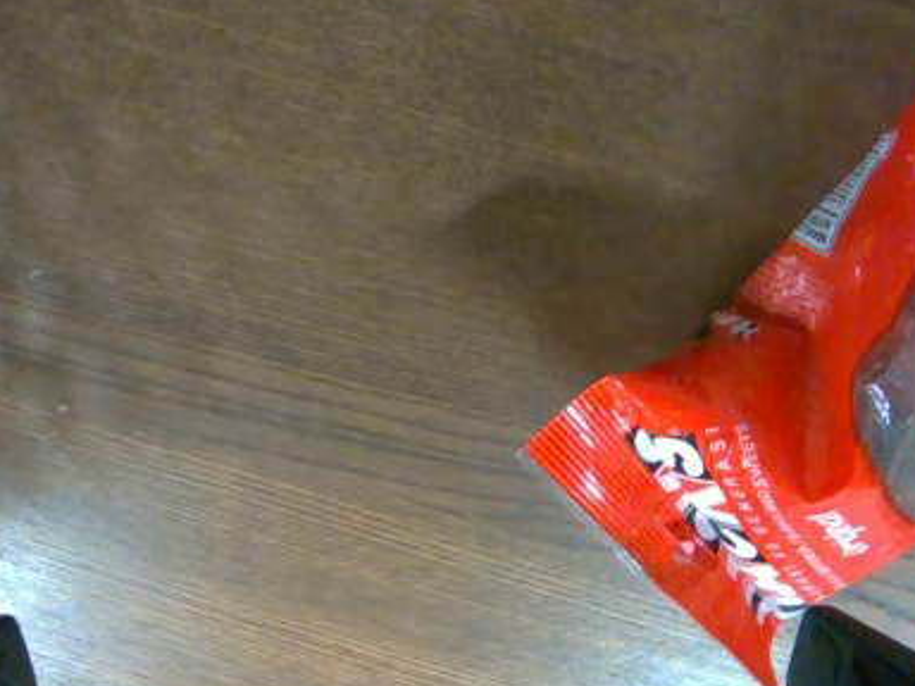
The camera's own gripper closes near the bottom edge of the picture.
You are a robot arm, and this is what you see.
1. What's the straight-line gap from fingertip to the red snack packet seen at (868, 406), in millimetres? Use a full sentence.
The red snack packet seen at (868, 406) sits 133 mm from the gripper's fingertips.
